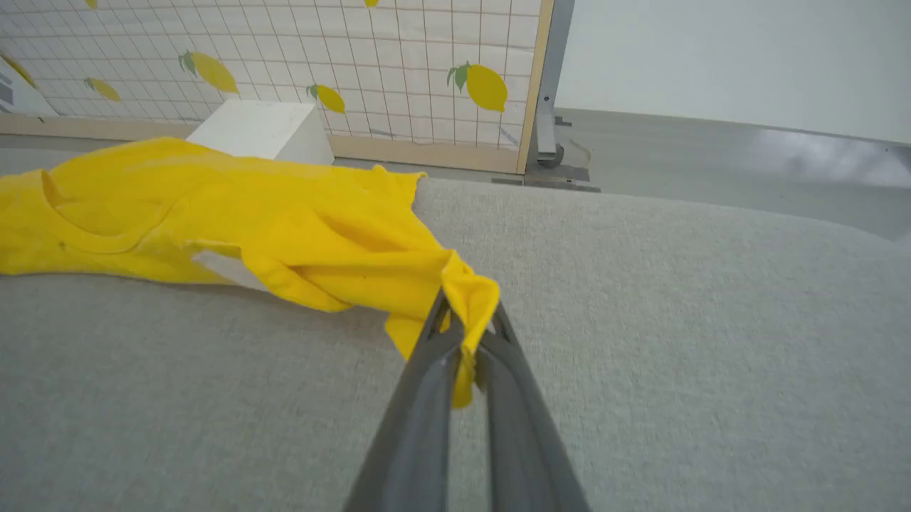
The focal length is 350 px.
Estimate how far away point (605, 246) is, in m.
0.238
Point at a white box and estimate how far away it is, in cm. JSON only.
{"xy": [260, 128], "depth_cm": 72.4}
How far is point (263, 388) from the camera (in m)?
0.171
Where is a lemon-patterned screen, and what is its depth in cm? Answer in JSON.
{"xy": [356, 49], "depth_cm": 66.1}
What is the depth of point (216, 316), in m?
0.197
